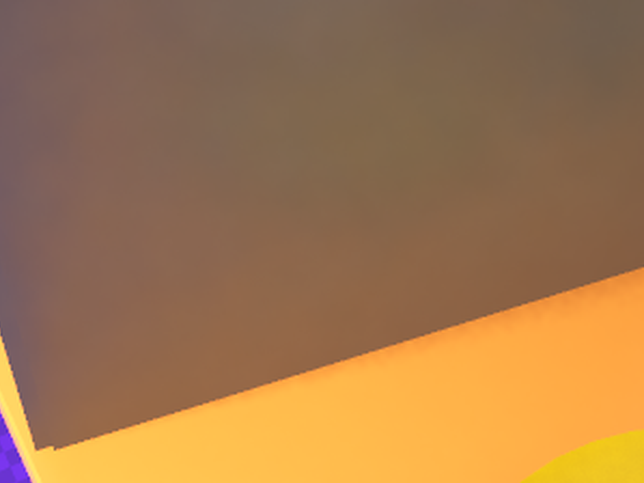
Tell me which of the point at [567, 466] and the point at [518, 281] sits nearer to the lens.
Pretty sure it's the point at [567, 466].
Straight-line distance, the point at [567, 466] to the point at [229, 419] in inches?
Roughly 7.0 inches in a straight line.
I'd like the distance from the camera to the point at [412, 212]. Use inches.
The point at [412, 212] sits about 22.6 inches away.
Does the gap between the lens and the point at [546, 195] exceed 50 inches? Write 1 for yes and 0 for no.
0
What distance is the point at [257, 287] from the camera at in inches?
Roughly 22.3 inches.
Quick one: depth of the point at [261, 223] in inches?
I'd say 21.4 inches.
